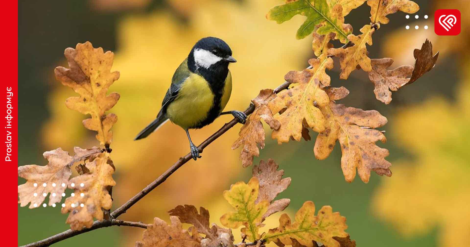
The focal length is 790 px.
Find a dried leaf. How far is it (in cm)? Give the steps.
Pixel: (91, 86)
Edges: (79, 43), (106, 144)
Span in the image = √((106 - 79)² + (144 - 43)²) = 105 px
Real span ≈ 9.2 cm
Distance = focal length · real span / span in the image = 790 · 9.2 / 105 = 69.2 cm
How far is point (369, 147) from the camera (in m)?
0.693
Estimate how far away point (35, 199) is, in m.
0.680
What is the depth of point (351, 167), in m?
0.689
